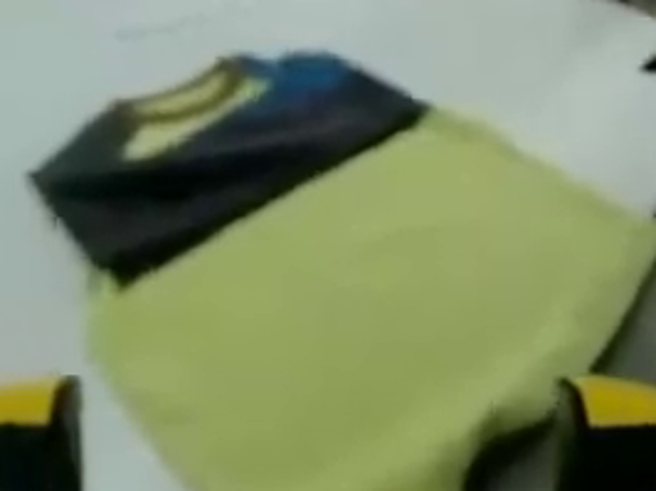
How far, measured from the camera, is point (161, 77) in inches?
19.94

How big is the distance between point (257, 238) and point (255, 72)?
0.230 metres

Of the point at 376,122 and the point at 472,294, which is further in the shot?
the point at 376,122

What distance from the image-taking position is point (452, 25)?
2.064ft

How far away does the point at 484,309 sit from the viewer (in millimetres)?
318

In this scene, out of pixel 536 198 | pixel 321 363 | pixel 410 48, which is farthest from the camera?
pixel 410 48

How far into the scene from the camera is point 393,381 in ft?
0.923

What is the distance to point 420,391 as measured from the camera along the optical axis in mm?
277

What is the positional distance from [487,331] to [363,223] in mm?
117

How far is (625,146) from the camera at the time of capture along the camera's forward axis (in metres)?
0.452

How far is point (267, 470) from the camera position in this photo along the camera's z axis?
242mm

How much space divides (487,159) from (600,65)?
11.79 inches

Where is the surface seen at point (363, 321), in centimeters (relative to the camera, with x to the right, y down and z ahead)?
(2.1, 4.5, 30.9)

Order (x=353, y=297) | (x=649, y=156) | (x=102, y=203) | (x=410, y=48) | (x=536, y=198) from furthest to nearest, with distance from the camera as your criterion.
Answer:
(x=410, y=48) > (x=649, y=156) > (x=536, y=198) > (x=102, y=203) > (x=353, y=297)

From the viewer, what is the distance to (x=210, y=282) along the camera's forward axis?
0.325m

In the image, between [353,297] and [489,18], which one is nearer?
[353,297]

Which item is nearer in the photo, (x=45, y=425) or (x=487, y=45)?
(x=45, y=425)

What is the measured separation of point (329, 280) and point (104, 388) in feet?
0.498

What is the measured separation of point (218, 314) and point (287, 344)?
45mm

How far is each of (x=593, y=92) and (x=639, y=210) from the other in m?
0.202

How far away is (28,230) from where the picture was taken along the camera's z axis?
34.7cm

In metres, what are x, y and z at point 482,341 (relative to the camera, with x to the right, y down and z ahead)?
(0.091, 0.059, 0.301)

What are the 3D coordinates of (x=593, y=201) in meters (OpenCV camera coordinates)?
(0.217, -0.030, 0.391)
